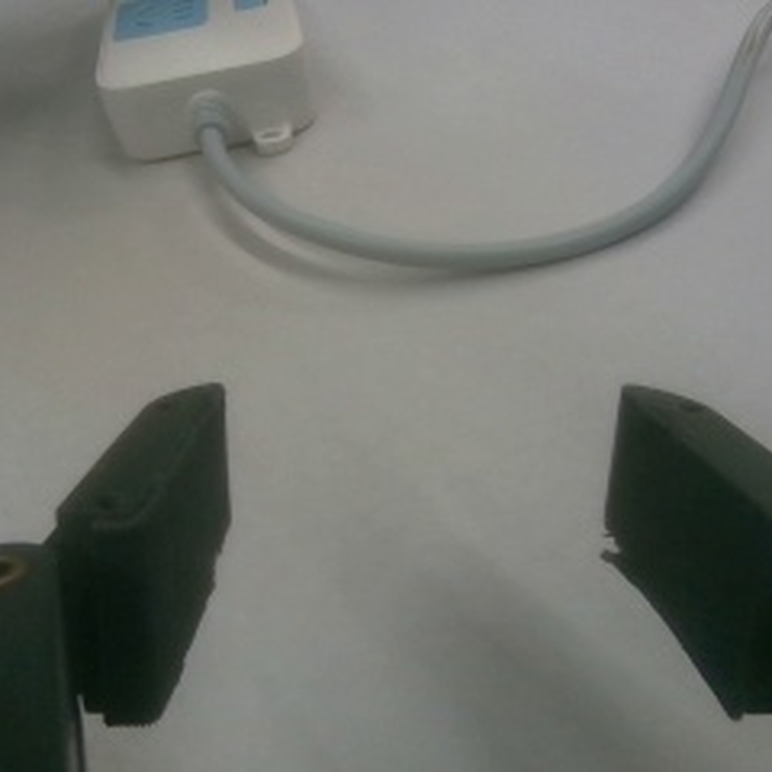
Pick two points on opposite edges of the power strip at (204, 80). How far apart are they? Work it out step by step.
Real size: about 6.7 cm
Opposite edges: (98, 80), (303, 80)
Size in the image = 303 - 98 = 205 px
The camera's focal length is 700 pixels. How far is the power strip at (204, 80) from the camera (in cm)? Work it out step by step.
Distance from the camera = focal length * real size / size in the image = 700 * 6.7 / 205 = 22.9 cm
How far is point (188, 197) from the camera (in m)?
0.231
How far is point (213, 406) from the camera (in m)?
0.092
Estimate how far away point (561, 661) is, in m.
0.133
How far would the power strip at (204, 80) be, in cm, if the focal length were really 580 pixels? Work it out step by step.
Distance from the camera = focal length * real size / size in the image = 580 * 6.7 / 205 = 19.0 cm
